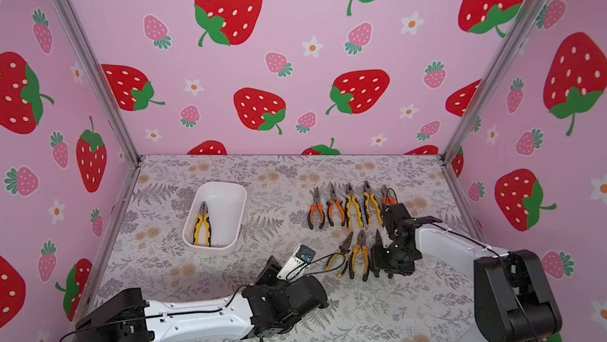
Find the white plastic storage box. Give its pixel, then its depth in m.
(225, 201), 1.091 m
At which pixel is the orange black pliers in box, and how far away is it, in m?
(329, 204), 1.088 m
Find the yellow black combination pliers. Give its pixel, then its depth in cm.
(203, 216), 104.5 cm
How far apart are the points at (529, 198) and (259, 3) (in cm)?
88.0
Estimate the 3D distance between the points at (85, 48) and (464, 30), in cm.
105.5
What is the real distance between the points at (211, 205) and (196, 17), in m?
0.550
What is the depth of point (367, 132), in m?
1.185
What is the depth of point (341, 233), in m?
1.034
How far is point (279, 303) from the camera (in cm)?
61.4
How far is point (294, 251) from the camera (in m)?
0.722
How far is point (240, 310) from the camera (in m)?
0.547
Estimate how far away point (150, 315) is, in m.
0.453
